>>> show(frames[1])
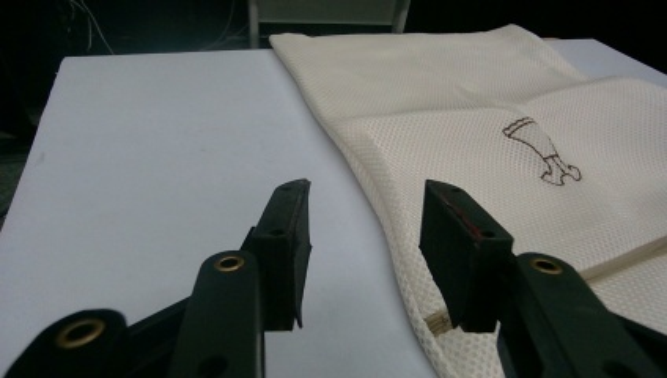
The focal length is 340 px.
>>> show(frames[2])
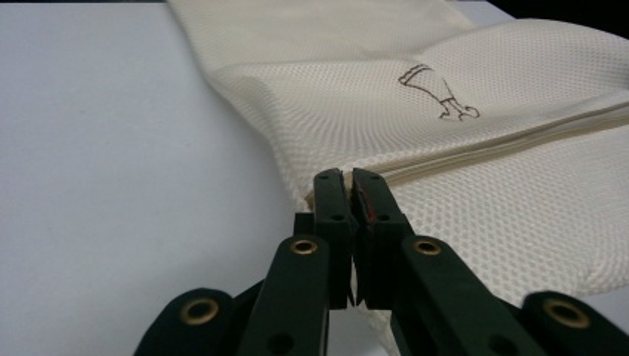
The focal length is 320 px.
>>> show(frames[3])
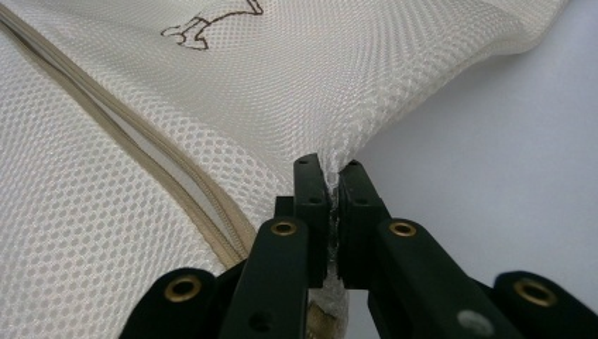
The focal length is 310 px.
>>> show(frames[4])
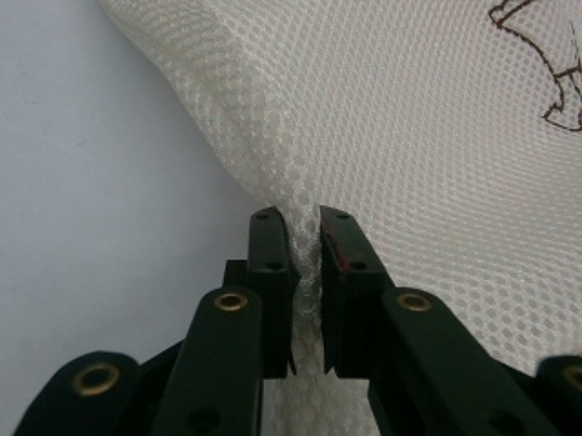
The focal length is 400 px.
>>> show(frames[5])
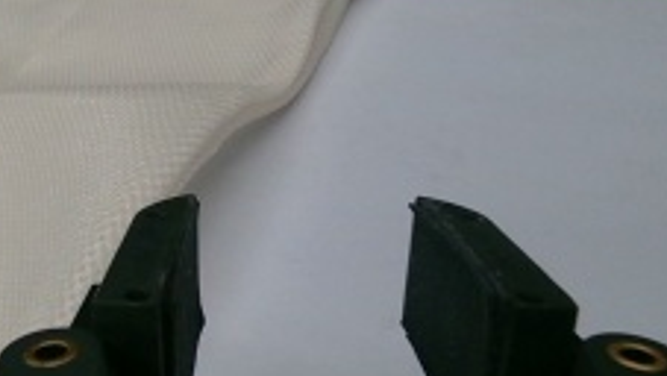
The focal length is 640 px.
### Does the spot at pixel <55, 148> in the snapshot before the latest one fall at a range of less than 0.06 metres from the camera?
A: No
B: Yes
A

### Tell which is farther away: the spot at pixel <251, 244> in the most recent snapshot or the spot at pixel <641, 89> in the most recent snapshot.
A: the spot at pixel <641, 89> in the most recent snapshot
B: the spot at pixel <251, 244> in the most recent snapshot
A

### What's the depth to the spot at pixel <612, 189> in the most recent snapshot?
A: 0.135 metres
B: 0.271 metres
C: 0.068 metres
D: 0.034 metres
B

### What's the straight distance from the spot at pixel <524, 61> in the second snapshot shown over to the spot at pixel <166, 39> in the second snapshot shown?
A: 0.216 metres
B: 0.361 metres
B

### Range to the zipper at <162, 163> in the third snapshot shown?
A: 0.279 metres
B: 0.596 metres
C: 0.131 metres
C

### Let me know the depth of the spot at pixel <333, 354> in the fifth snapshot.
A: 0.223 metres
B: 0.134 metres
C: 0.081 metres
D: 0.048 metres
A

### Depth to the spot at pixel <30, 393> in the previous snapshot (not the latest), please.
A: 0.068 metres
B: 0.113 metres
B

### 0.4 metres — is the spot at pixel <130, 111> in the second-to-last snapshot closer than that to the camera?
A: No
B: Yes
B

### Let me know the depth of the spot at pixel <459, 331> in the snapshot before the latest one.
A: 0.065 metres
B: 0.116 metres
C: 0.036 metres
A

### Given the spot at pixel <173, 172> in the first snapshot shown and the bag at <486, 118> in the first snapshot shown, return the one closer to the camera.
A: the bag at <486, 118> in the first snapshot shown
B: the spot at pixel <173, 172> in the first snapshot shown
B

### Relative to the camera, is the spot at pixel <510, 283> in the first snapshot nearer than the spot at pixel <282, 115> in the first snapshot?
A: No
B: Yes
B

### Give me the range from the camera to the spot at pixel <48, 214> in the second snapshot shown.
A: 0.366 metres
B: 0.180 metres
B

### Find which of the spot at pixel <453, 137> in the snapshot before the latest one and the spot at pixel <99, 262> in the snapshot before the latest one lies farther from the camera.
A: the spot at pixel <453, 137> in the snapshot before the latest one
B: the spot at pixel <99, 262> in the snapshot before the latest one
A

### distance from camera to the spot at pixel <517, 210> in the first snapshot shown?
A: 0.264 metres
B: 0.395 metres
A

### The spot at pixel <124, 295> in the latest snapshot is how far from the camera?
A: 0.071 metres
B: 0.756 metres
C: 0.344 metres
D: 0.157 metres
A

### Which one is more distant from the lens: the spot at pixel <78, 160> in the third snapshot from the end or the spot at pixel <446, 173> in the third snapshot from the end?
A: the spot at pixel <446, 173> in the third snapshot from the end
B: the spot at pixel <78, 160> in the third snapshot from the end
A

